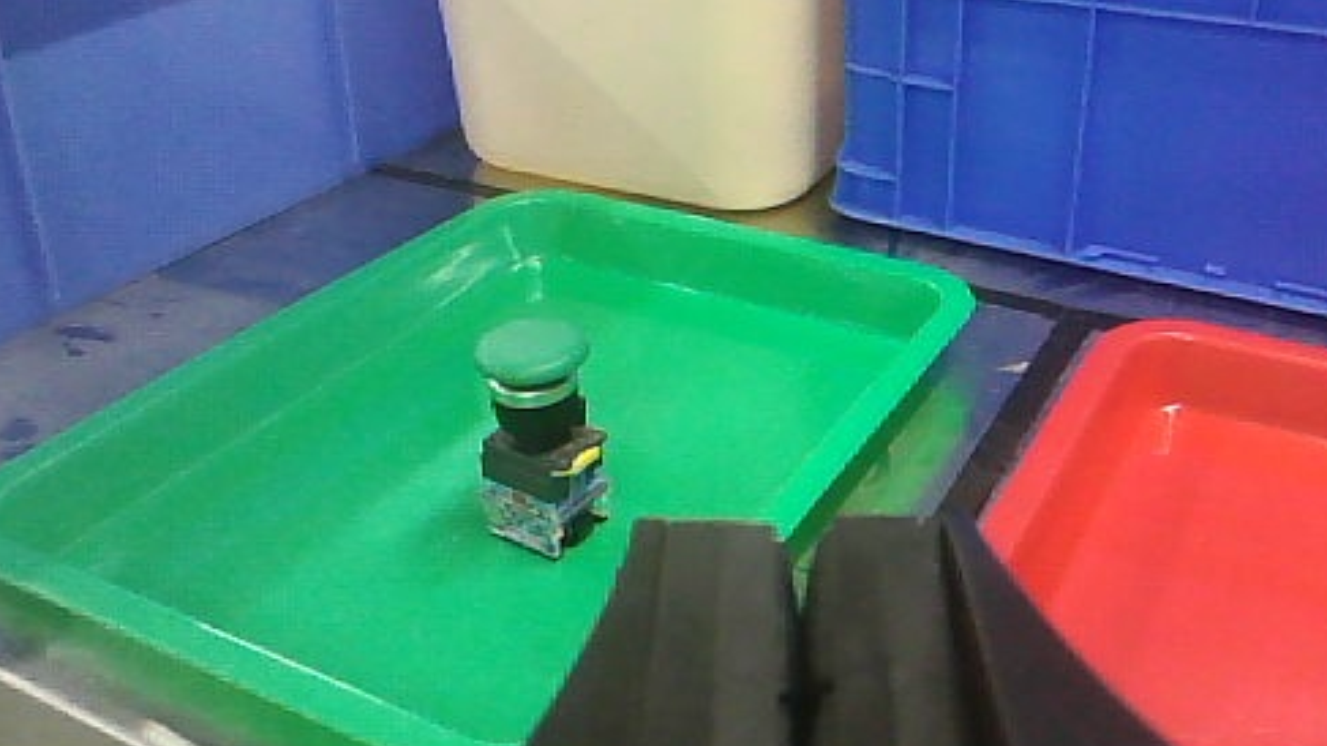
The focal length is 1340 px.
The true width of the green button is 4cm.
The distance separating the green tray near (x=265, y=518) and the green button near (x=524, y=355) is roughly 13cm.
